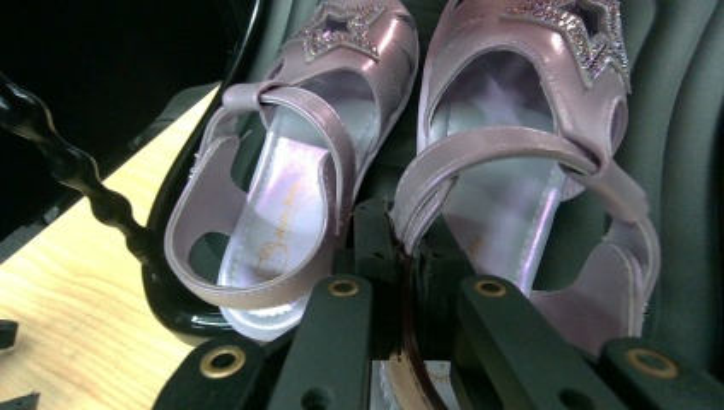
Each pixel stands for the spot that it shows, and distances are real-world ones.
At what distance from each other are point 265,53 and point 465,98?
15.7cm

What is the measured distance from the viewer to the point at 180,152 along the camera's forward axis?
22.6 cm

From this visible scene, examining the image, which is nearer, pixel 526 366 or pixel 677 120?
pixel 526 366

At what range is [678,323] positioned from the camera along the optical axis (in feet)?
0.434

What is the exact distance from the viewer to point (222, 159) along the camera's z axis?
164 mm

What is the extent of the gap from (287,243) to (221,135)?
0.056 metres

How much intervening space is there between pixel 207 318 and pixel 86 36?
53.98 inches

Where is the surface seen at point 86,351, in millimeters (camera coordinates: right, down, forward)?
(-222, 118, 297)

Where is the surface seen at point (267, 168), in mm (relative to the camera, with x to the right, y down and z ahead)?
(-46, -18, 181)

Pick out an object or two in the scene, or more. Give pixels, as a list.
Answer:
- pink sandals [410,171]

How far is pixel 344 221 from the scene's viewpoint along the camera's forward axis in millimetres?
142

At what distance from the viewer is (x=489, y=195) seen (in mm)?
127

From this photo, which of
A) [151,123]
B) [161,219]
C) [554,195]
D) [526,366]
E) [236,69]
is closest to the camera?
[526,366]

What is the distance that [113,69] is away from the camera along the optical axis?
1.247m

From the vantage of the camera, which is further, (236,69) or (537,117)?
(236,69)

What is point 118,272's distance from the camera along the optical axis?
1.138 ft

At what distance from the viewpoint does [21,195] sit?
1.092 metres

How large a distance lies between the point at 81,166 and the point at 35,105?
0.029m
